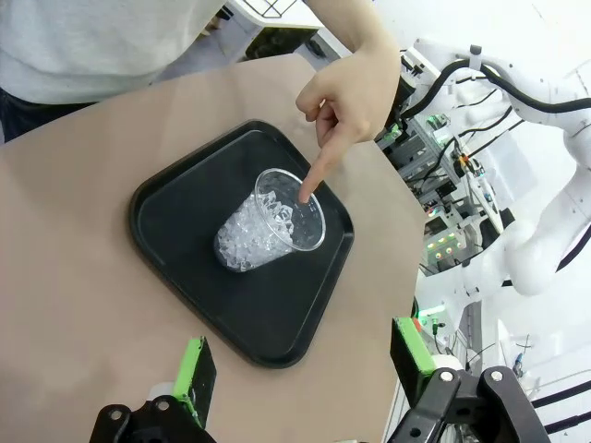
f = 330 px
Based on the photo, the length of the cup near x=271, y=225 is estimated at 12 cm.
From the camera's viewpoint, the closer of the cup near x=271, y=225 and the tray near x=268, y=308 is the cup.
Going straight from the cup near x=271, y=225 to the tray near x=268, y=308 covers 13 cm.
